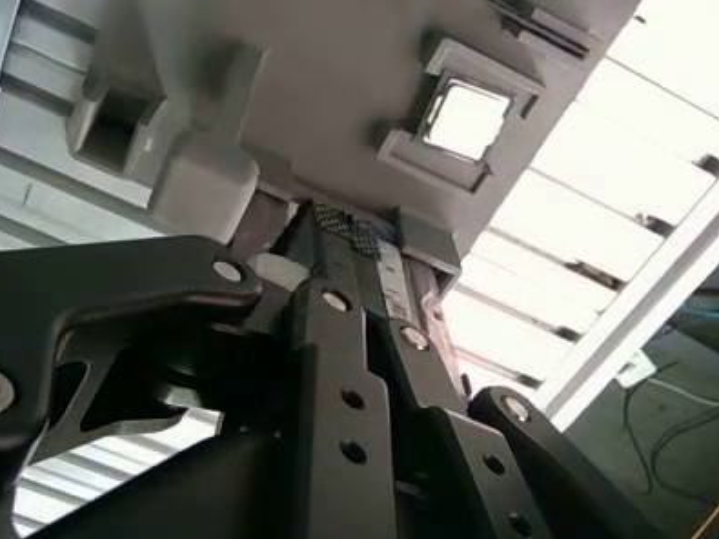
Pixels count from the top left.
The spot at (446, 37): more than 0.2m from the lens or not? yes
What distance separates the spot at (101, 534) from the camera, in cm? 6.4cm
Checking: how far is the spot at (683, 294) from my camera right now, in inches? 17.0in
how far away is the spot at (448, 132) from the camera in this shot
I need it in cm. 35.2cm
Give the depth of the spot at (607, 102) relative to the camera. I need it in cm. 37.1cm
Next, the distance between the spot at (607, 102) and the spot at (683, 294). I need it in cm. 12.9cm
